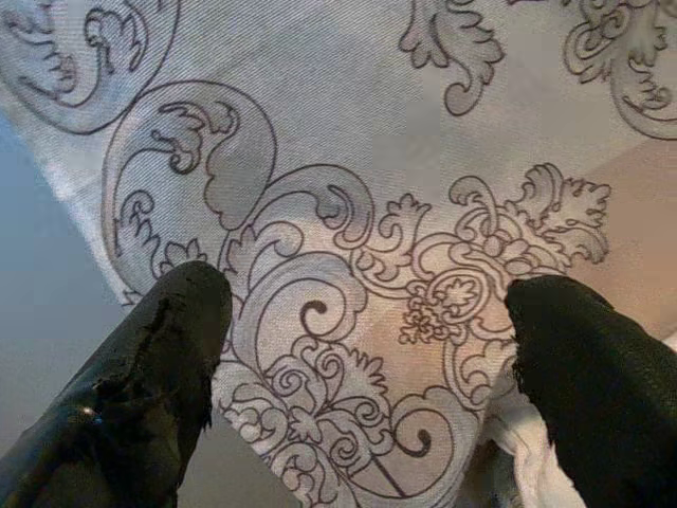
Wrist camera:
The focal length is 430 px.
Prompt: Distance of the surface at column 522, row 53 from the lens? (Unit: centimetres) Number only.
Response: 21.1

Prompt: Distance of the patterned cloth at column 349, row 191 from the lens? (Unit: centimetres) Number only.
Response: 20.7

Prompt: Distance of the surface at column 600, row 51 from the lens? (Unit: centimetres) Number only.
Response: 21.8

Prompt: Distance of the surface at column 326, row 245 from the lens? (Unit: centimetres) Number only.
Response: 20.7

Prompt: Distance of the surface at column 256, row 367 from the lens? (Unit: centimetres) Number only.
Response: 20.6

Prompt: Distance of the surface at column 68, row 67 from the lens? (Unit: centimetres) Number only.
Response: 18.5

